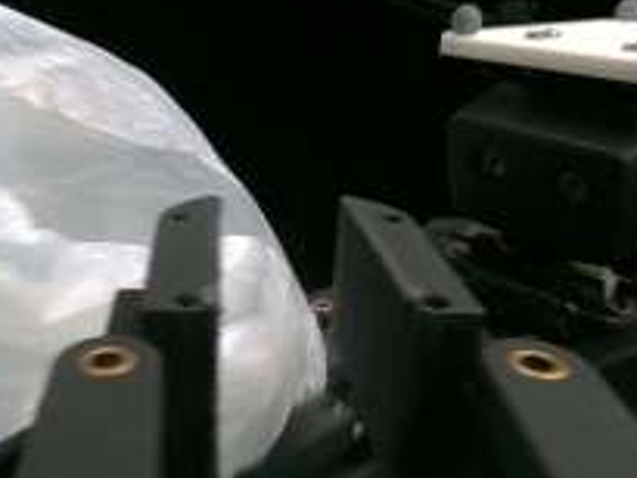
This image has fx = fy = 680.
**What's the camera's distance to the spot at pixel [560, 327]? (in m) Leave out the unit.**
0.16

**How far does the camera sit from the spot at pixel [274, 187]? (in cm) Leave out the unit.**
150

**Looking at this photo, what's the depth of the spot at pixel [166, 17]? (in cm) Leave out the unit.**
155

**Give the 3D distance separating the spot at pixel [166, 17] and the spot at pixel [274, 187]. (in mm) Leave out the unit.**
494

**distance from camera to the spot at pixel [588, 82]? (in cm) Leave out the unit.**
16

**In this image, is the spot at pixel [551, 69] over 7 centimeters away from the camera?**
yes

